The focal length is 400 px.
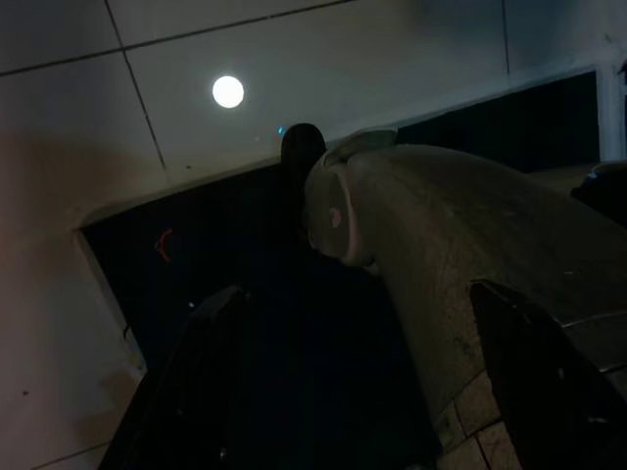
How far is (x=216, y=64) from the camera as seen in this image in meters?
0.553

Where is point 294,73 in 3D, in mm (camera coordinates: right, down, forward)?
(-32, -230, 575)

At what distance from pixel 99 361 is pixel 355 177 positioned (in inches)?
20.91

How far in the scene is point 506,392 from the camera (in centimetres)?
9.0

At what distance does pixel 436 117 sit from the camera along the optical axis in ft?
2.066

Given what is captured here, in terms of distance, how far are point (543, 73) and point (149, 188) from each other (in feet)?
2.114

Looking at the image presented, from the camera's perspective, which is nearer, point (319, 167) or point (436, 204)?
point (436, 204)

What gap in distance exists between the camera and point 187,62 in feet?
1.786

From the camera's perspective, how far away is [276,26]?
55.7 cm

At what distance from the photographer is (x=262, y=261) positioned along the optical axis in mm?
598

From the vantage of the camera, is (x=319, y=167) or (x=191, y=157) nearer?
(x=319, y=167)

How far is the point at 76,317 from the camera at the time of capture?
57.2 centimetres

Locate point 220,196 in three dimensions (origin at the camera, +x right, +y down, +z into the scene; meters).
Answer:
(-0.138, -0.053, 0.576)

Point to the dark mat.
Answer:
(293, 322)

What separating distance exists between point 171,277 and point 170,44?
1.056ft

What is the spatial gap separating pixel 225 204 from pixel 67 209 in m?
0.214

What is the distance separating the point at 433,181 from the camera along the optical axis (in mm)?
180

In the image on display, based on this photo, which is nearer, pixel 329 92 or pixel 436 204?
pixel 436 204
